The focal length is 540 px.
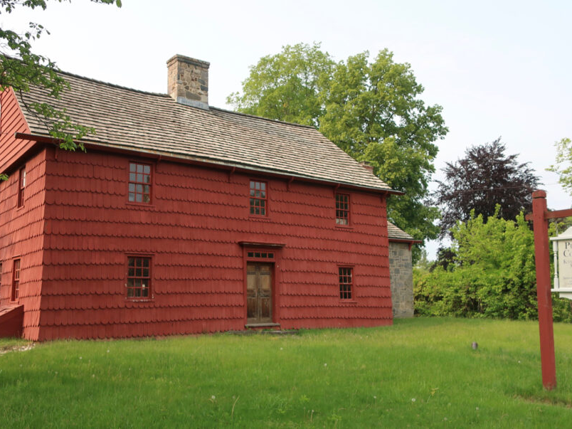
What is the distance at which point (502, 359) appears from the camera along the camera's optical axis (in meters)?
10.7

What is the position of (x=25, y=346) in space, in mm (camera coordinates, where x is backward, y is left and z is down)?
(-11904, 5773, 2921)

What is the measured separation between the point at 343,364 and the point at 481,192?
27208 mm

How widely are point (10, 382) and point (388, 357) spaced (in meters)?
6.62

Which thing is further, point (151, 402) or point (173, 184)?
point (173, 184)

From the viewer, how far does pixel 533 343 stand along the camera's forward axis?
1367cm

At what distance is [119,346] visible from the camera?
11.1 metres

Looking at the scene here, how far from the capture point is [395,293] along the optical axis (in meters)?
25.8

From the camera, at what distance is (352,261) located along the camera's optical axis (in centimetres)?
1977

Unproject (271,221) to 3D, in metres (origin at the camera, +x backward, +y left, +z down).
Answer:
(-17.62, 0.48, 0.23)

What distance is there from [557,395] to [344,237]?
1174 cm

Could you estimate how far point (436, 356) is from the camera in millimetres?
10702

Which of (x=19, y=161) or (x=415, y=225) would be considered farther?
(x=415, y=225)

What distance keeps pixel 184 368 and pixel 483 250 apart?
20.4 meters

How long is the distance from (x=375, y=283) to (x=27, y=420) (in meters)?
15.9

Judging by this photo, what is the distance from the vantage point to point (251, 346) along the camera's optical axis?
11.9 metres

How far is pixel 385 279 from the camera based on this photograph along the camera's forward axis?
2096 centimetres

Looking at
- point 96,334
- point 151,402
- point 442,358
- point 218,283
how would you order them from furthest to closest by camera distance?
1. point 218,283
2. point 96,334
3. point 442,358
4. point 151,402

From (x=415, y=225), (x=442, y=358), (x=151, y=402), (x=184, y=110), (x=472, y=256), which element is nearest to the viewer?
(x=151, y=402)

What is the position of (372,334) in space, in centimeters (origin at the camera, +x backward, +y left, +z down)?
(-1604, -255, 353)

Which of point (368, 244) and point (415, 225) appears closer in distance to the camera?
point (368, 244)

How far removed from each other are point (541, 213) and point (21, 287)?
12.5 metres

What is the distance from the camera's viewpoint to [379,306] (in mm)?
20575
